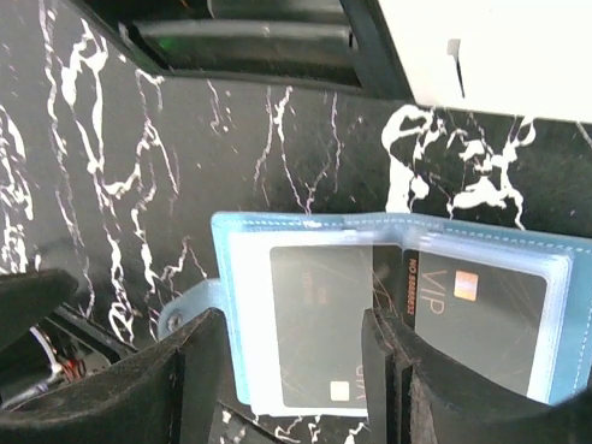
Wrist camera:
- To slide the black VIP card located at (477, 312) away from the centre of the photo, which side of it should you push on, right or left?
= left
- If you pull the card holder located at (508, 300) toward the centre of the photo, on which side of it are you, left or right?
= left
